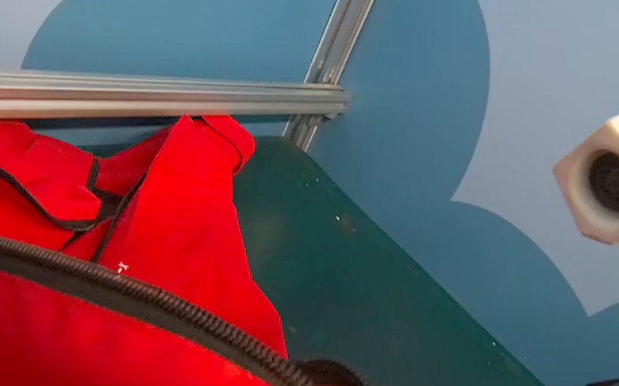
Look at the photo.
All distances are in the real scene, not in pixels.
Point (352, 207) from point (528, 220), distance? A rough figure will do. Answer: About 9 inches, straight-line.
Say the depth of point (328, 244). A rough figure will do. Answer: About 25 inches.
Estimate the distance from the camera to point (425, 235). A rough figure will do. Answer: It's roughly 29 inches from the lens.
Depth of point (588, 338) from the viewer? A rough figure will do. Answer: The depth is 24 inches.
